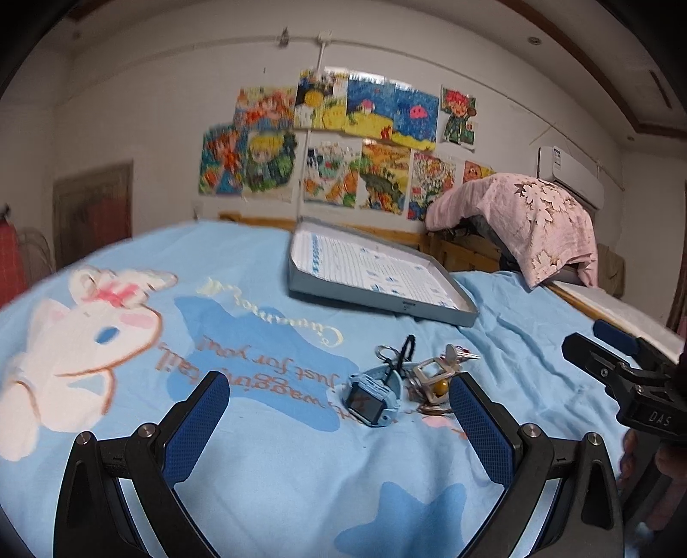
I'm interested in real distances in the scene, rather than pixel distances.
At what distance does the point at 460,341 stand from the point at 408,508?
0.965 feet

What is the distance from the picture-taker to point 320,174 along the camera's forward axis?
1190mm

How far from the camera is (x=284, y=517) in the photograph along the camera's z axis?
110 millimetres

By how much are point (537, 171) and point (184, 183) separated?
7.054 ft

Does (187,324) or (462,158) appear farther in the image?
(462,158)

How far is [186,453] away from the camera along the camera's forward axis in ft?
0.21

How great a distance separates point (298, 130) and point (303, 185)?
290 mm

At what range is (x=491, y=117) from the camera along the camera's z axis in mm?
1107

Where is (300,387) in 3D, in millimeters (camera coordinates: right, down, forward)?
(-35, 78, 225)

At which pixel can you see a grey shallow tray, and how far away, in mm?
[374,296], 388 mm

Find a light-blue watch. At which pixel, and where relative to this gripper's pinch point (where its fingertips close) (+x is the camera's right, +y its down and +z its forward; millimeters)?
[372, 397], offset (28, 50, 86)

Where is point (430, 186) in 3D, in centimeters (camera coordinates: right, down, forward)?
(48.3, -59.7, 125.9)

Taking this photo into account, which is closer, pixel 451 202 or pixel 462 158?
pixel 451 202

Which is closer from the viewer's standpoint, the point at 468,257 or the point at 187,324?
the point at 187,324

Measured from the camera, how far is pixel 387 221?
51.60 inches

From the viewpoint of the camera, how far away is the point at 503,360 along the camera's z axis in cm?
31.8

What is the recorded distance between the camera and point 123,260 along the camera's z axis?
0.30 m

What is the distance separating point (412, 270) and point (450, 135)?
1.11 meters

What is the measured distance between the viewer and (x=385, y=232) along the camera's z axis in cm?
130.3
